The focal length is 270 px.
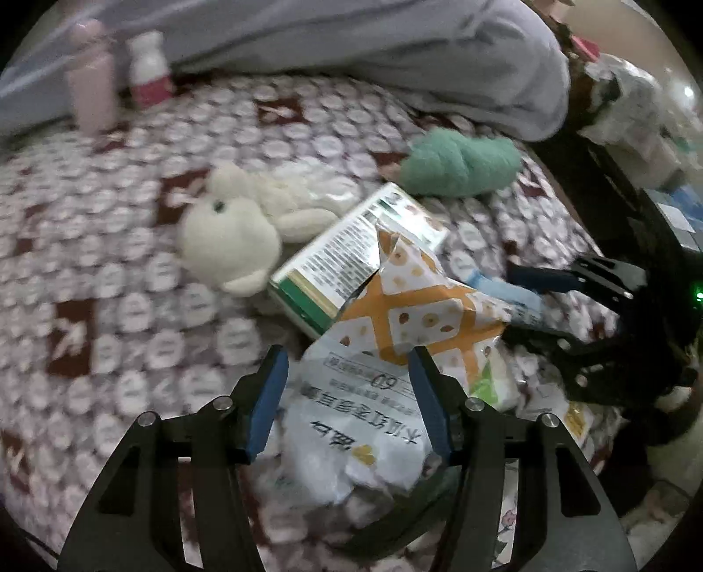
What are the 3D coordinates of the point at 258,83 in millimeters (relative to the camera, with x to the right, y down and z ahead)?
(-109, -247, 247)

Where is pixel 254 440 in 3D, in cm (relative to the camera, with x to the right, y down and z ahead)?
(-2.8, 4.5, 6.8)

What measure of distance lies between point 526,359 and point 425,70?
317mm

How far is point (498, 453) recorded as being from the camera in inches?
2.09

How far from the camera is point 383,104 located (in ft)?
0.88

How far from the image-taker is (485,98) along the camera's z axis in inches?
9.44

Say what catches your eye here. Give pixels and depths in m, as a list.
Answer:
- green-and-white carton [352, 251]: 0.134 m
- orange-and-white snack bag [396, 335]: 0.114 m
- cream plush toy [237, 233]: 0.106 m
- patterned bedspread [132, 273]: 0.145 m

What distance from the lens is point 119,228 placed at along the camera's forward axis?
6.06 inches

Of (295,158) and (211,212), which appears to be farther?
(295,158)

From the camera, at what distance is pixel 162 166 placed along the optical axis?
0.612 feet

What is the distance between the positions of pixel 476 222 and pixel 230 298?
209 millimetres

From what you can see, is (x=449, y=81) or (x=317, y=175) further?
(x=449, y=81)

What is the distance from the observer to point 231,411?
0.07 metres

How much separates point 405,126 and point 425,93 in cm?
7.7

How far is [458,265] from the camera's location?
7.81 inches

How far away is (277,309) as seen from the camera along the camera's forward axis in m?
0.16

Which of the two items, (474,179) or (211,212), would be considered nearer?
(211,212)

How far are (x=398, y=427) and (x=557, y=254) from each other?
0.25 metres
